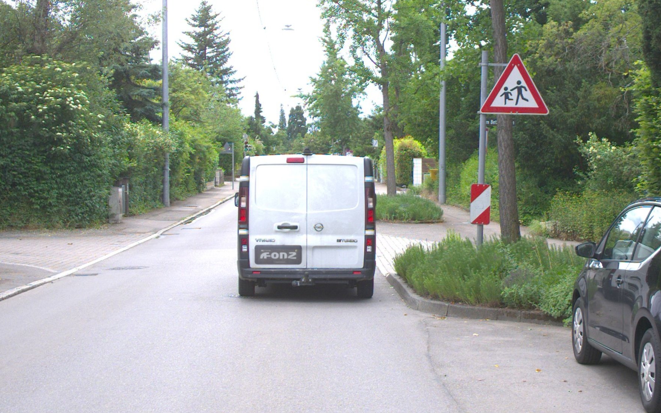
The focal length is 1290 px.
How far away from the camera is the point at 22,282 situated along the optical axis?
20.4 metres

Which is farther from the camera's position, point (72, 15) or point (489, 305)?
point (72, 15)

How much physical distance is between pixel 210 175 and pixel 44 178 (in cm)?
3655

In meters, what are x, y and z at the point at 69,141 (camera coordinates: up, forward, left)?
(1.75, 34.92, 7.05)

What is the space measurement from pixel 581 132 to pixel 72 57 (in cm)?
1519

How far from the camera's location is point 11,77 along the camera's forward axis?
36.2 metres

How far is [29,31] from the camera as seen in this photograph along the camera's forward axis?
37.0m

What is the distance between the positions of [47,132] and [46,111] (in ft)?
2.04

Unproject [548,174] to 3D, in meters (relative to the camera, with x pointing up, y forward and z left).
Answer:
(1.00, 40.89, -6.92)

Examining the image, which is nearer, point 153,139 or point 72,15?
point 72,15

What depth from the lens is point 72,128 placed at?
1365 inches

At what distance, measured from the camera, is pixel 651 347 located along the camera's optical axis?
350 inches

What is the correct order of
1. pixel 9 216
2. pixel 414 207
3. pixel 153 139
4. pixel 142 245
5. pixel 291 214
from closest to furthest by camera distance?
pixel 291 214, pixel 142 245, pixel 9 216, pixel 414 207, pixel 153 139

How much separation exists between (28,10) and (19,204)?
5590 millimetres

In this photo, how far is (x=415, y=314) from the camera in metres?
15.5

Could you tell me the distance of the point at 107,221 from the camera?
37.6 m

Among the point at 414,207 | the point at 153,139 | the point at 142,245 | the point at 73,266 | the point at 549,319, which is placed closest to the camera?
the point at 549,319

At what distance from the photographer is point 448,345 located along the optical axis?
12548 millimetres

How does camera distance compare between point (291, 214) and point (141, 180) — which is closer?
point (291, 214)

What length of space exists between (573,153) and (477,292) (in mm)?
24560

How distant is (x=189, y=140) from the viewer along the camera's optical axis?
54.5 m

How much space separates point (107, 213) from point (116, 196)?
1188mm

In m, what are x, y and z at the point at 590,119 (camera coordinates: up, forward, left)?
(2.53, 37.76, -7.61)
